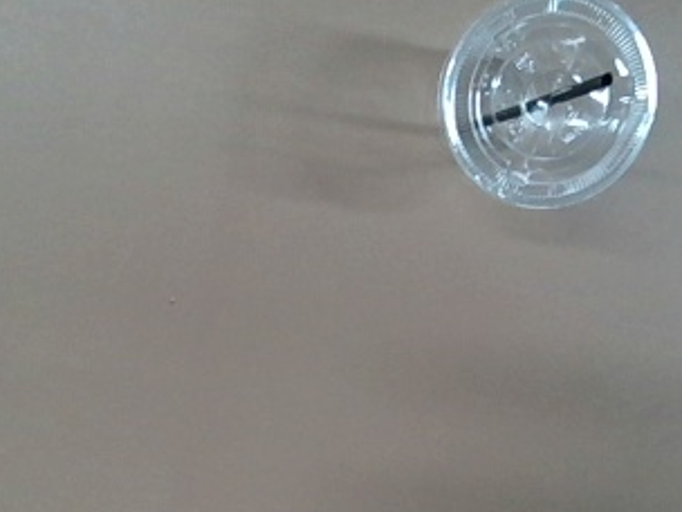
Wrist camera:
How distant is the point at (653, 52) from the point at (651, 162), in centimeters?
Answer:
6.6 centimeters
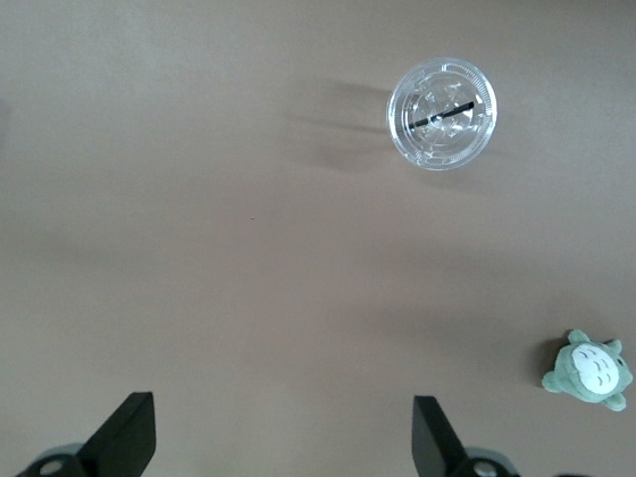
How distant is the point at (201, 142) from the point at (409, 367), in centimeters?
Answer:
41.0 centimeters
